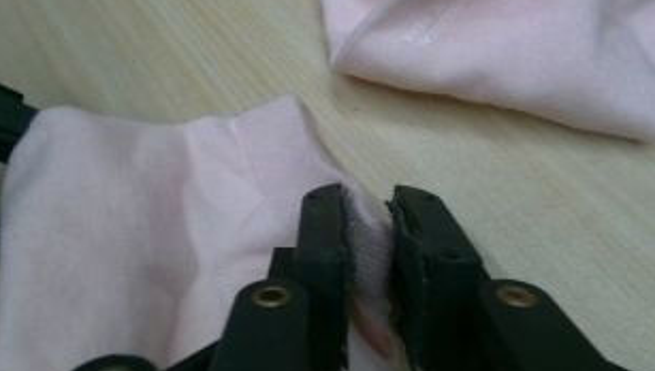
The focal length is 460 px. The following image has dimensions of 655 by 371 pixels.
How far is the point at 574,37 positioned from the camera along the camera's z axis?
111 millimetres

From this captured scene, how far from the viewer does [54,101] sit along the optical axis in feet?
0.470

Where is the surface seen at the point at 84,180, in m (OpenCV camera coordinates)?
(-0.049, -0.001, 0.094)

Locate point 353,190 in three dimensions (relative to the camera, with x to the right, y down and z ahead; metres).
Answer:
(0.006, 0.001, 0.100)

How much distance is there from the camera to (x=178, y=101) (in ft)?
0.453

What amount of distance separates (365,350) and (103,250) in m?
0.055

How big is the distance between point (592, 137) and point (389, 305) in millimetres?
74

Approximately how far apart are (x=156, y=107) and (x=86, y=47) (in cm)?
3.7

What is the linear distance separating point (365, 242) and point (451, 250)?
0.79 inches

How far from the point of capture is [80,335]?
0.083m

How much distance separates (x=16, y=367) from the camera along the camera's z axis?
0.079 meters

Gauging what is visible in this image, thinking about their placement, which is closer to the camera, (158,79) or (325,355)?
(325,355)

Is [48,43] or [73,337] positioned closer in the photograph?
[73,337]

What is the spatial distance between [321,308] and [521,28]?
3.38 inches

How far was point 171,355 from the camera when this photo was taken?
9.4cm

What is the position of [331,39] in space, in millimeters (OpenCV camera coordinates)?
(1, -42, 135)

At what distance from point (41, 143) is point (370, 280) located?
2.90 inches

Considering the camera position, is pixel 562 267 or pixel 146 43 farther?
pixel 146 43

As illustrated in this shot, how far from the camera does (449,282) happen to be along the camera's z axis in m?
0.072

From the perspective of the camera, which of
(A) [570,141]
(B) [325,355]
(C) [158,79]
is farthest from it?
(C) [158,79]

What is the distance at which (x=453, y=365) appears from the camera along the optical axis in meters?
0.074

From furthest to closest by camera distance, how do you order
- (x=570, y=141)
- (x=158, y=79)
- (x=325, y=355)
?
(x=158, y=79)
(x=570, y=141)
(x=325, y=355)

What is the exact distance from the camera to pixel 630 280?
0.345 feet
